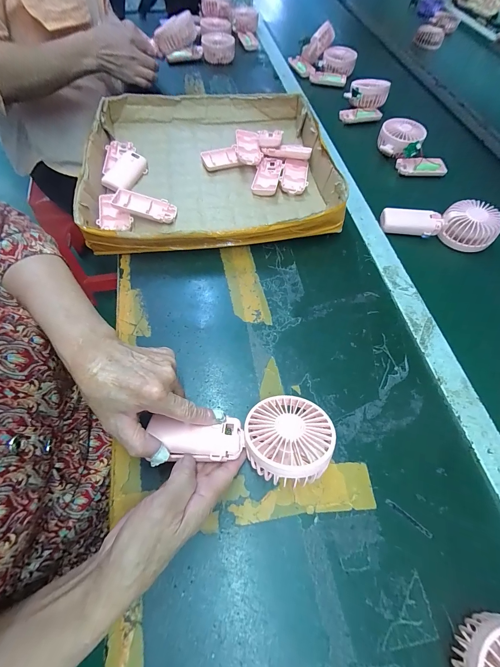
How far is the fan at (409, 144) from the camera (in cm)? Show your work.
Opposite edges: (383, 123), (444, 175)
Physical span ≈ 16.6 cm
Span in pixels = √((444 − 383)² + (175 − 123)²) = 80 px
Focal length ≈ 280 px
Distance = focal length × physical span / span in pixels = 280 × 16.6 / 80 = 58.1 cm
